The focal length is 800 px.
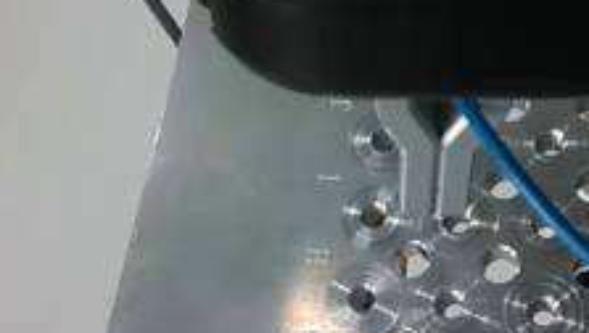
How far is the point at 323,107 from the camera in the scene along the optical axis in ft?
0.68

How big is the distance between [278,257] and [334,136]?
0.110ft

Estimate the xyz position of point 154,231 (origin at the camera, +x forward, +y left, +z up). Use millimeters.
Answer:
(207, 35, -16)

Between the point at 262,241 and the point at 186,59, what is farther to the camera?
the point at 186,59

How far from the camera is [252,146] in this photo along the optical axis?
208 mm

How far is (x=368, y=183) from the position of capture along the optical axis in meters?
0.19

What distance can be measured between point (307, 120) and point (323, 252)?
3.6 cm

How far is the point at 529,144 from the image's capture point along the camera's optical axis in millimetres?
185

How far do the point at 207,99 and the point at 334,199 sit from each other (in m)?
0.05

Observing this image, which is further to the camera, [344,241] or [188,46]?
[188,46]

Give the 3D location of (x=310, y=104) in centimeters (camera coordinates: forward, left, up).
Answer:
(20.8, -0.4, 1.6)

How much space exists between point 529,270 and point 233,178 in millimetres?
77

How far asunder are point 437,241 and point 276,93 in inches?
2.37

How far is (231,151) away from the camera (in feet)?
0.69

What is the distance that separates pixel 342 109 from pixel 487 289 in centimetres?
5.9

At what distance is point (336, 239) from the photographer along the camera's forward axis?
0.19m

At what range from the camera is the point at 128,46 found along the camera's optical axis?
284 mm

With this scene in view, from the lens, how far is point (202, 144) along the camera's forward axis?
21.3 cm

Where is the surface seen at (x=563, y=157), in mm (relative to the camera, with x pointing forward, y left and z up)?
(181, -62, 2)

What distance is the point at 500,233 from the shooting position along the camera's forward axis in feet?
0.59

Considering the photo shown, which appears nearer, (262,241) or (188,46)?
(262,241)
